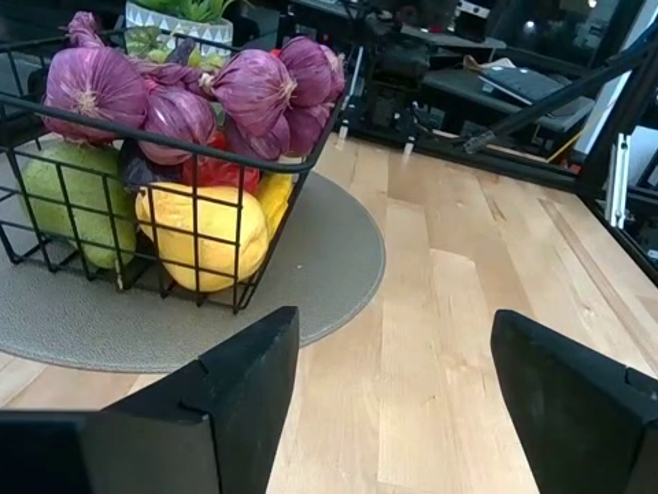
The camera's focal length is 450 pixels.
Is the spot at (616, 391) nearer the camera than the spot at (496, 109) is?
Answer:
Yes
Estimate depth: the spot at (431, 76). Answer in mm. A rough figure will do. Tell me briefly.
Answer:
Estimated at 1063 millimetres.
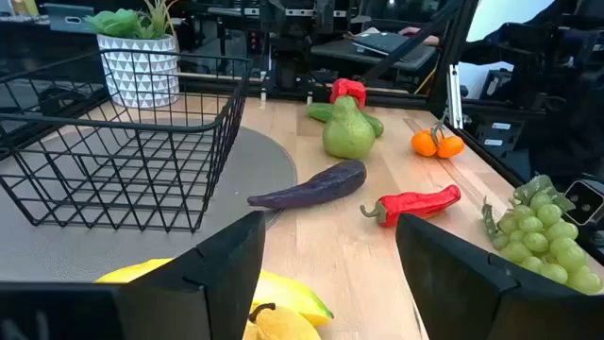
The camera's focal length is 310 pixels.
Is the spot at (554, 51) nearer the camera than the spot at (405, 59) is?
Answer:
Yes
Estimate depth: the spot at (546, 134). Answer in mm. A rough figure will do. Tell me briefly.
Answer:
Estimated at 802 millimetres.
